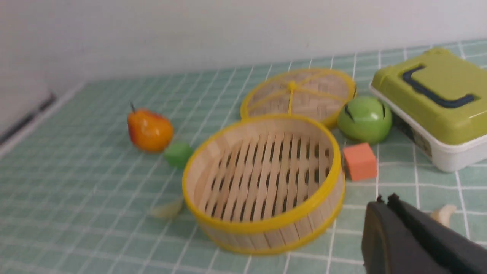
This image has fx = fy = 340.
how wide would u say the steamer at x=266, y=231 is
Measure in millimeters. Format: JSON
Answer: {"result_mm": 210}
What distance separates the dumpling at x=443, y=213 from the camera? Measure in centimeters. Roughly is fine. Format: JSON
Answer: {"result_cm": 39}
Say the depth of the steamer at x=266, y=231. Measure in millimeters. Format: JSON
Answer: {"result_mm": 400}
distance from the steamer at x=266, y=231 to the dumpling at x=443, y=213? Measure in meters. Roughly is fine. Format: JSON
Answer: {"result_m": 0.20}
